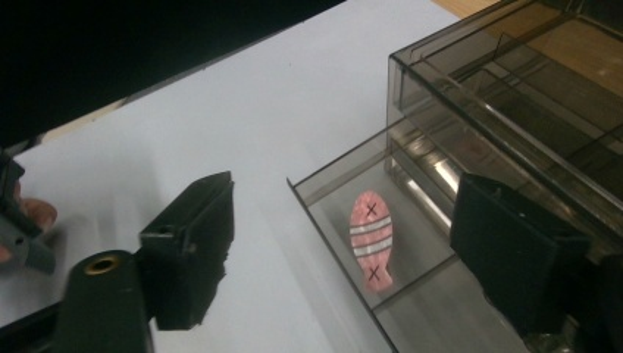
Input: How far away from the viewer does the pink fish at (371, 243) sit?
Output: Close to 0.173 m.
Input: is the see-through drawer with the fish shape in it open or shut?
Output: open
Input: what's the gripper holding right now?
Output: it isn't holding anything, the jaws are empty.
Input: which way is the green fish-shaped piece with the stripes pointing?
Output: it's pink, not green
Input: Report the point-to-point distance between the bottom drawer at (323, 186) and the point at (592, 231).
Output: roughly 0.119 m
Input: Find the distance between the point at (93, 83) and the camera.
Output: The depth is 0.374 m.
